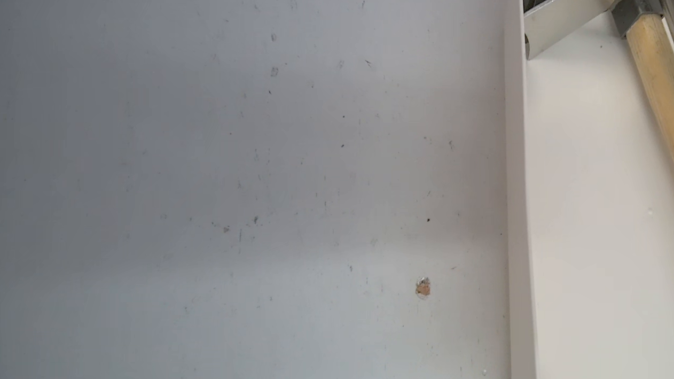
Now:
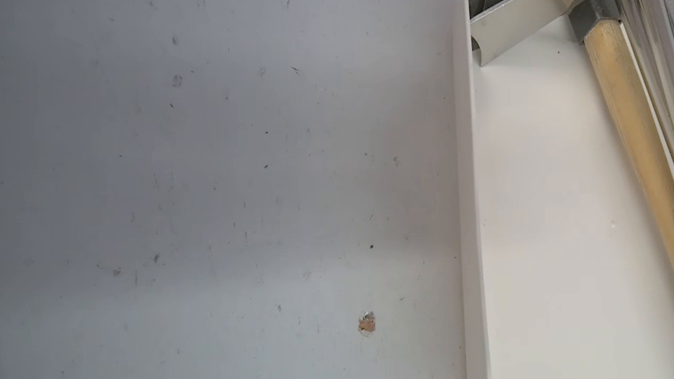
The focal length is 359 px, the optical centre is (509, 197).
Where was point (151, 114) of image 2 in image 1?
[253, 99]
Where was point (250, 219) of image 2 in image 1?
[329, 191]
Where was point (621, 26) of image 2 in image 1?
[663, 21]
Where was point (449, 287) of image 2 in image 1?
[496, 260]
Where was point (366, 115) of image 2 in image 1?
[425, 103]
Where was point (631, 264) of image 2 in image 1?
[667, 251]
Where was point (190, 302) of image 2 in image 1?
[282, 258]
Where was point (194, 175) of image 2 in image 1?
[285, 151]
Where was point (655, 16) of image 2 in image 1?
out of view
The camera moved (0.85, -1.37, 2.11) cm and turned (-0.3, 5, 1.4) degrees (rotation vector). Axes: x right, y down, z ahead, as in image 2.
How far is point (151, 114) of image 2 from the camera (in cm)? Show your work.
Match in image 1: (253, 99)
Lens distortion: small
With the camera's turn undone = (253, 99) rotated by (0.3, -5, -1.4) degrees = (199, 97)
Disparity in x = 199 − 151 = 48 px
Pixels from centre = 199 − 509 = -310 px
Depth = (focal length × move right − pixels from centre × move ahead) ÷ disparity = (359 × 0.85 − (-310) × 2.11) ÷ 48 = (305.15 − (-654.1)) ÷ 48 = 959.25 ÷ 48 = 20.0 cm
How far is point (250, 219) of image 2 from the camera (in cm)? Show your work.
Match in image 1: (329, 191)
Lens distortion: small
With the camera's turn undone = (329, 191) rotated by (0.3, -5, -1.4) degrees = (288, 194)
Disparity in x = 288 − 250 = 38 px
Pixels from centre = 288 − 509 = -221 px
Depth = (focal length × move right − pixels from centre × move ahead) ÷ disparity = (359 × 0.85 − (-221) × 2.11) ÷ 38 = (305.15 − (-466.31)) ÷ 38 = 771.46 ÷ 38 = 20.3 cm
